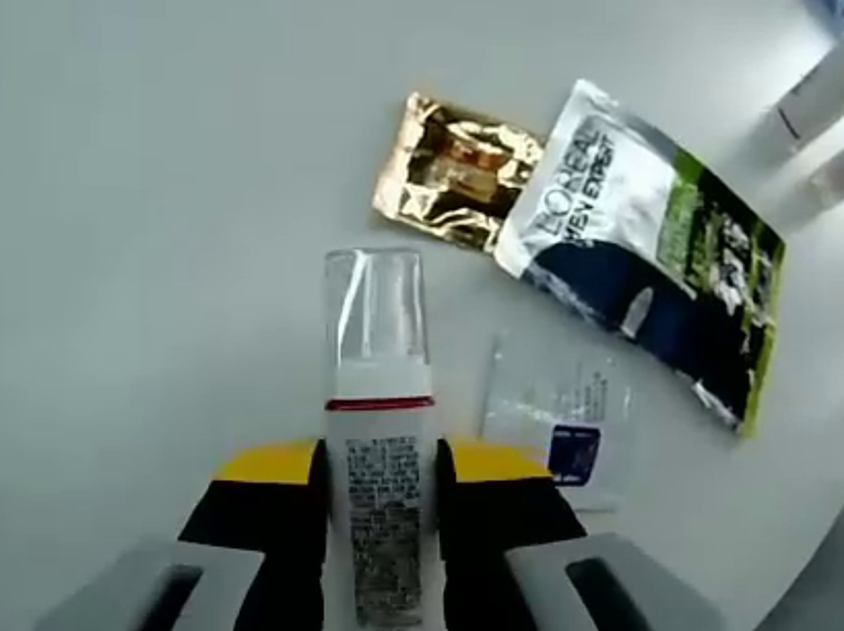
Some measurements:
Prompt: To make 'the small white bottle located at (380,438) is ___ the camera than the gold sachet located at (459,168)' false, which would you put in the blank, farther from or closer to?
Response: Farther from.

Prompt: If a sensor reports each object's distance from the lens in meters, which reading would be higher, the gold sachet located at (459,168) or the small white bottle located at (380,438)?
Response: The gold sachet.

